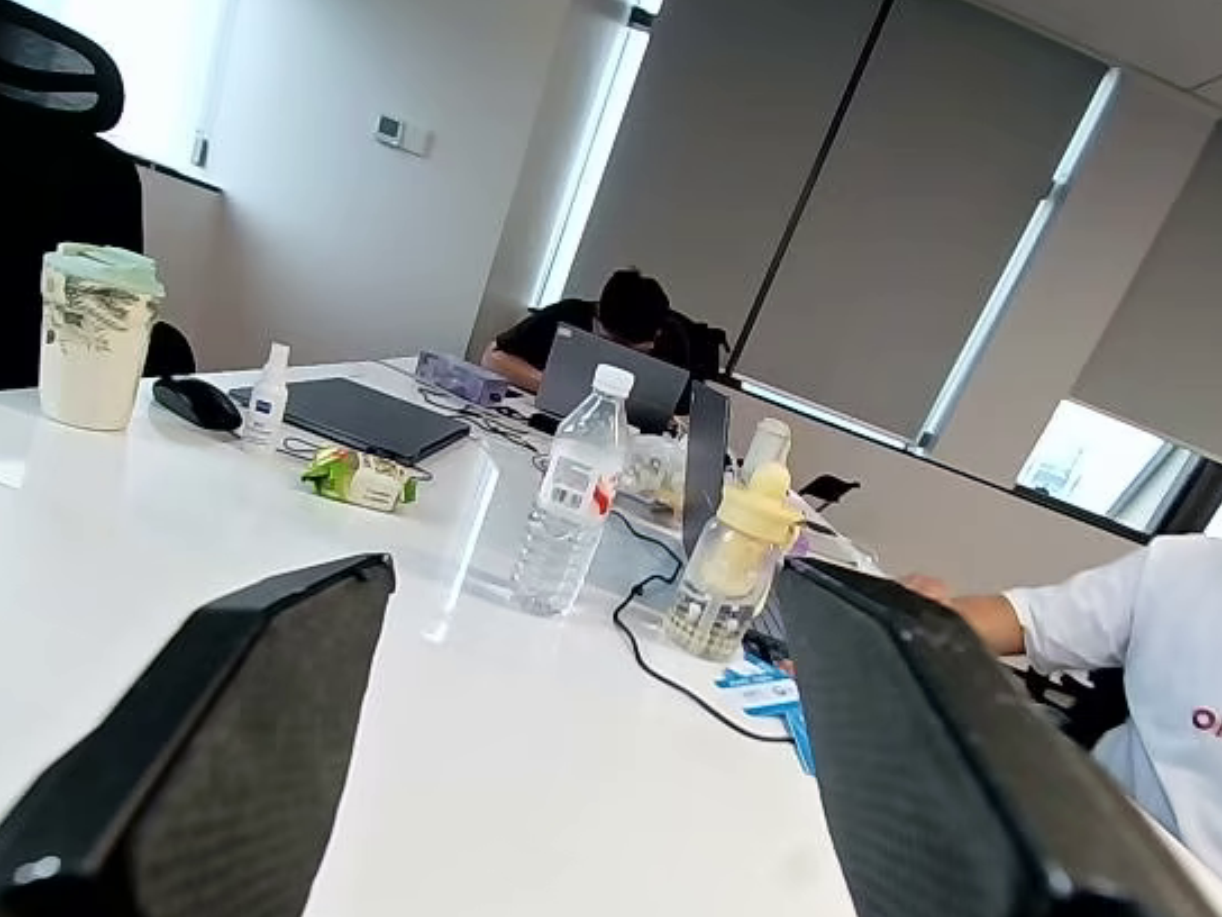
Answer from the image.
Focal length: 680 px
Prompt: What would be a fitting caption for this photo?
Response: A gripper's two dark jaws reach over a cluttered white office table where people are sitting.

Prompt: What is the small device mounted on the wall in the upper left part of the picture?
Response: A wall control panel with a small screen

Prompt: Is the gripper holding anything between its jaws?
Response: No, the jaws are open with nothing gripped between them.

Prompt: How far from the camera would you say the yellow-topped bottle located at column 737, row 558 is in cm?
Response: 67

